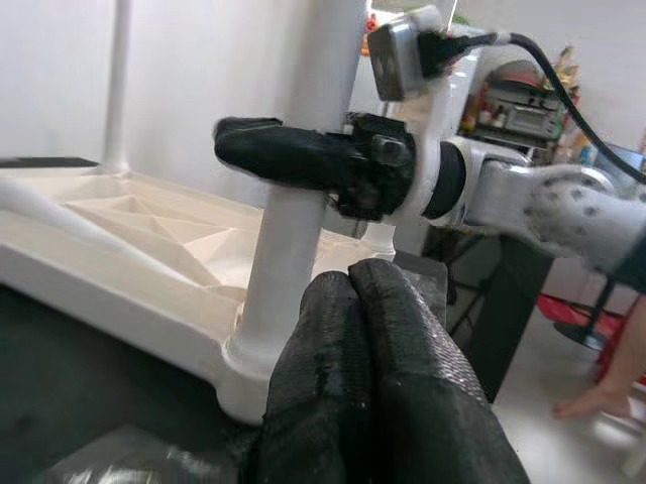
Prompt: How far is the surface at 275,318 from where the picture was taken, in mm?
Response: Maybe 244 mm.

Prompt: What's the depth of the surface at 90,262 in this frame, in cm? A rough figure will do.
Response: Around 31 cm.

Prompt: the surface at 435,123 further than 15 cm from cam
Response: Yes.

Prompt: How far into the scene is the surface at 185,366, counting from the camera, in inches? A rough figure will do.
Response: I'd say 11 in.

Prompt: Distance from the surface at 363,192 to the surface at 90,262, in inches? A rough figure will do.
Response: Roughly 9 in in a straight line.

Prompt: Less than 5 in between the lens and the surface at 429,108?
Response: No.

